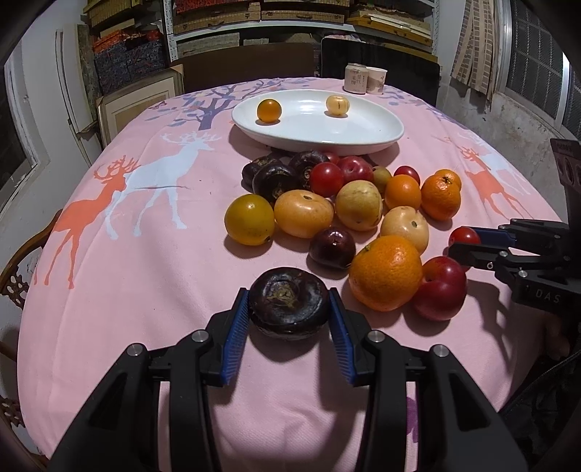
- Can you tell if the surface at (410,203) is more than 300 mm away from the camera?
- No.
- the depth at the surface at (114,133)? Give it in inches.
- Approximately 40.0 in.
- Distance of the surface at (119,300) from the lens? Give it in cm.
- Approximately 13.1 cm.
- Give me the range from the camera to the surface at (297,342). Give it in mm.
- Approximately 120 mm.
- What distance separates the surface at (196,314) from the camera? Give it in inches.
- Approximately 5.1 in.
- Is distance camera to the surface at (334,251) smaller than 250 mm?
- Yes.
